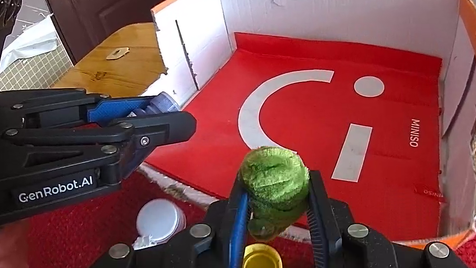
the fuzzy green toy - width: 2.3 centimetres
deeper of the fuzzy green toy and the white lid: the white lid
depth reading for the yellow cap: 15.6 centimetres
